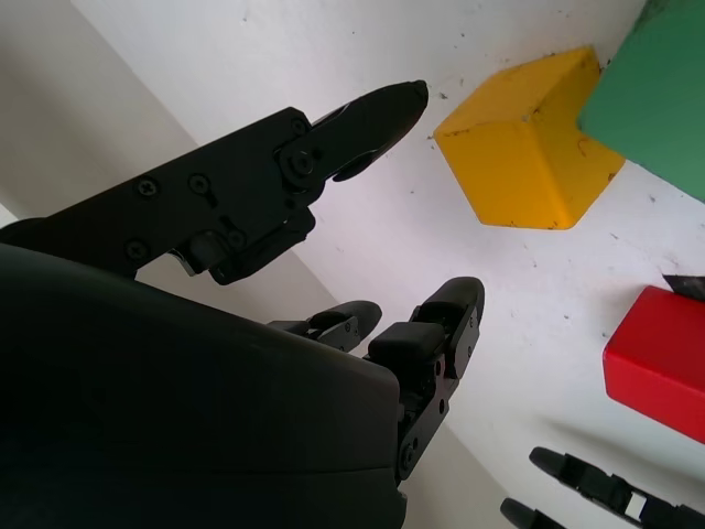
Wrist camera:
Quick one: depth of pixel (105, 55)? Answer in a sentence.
Pixel (105, 55) has a depth from the camera of 613 millimetres.
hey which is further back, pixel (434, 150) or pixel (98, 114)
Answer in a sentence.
Between pixel (434, 150) and pixel (98, 114), the greater distance from the camera belongs to pixel (98, 114).
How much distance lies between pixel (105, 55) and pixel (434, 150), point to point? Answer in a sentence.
Pixel (434, 150) lies at a distance from pixel (105, 55) of about 587 millimetres.
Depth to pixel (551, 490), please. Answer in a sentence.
Pixel (551, 490) has a depth from the camera of 668 millimetres.
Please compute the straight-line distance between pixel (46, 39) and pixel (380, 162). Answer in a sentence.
distance from pixel (46, 39) to pixel (380, 162) is roughly 575 millimetres
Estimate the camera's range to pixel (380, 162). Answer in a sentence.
From the viewpoint of this photo, pixel (380, 162) is 318 millimetres away.
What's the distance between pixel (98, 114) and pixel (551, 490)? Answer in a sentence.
Measured in 3D, the distance from pixel (98, 114) to pixel (551, 490) is 887 millimetres.
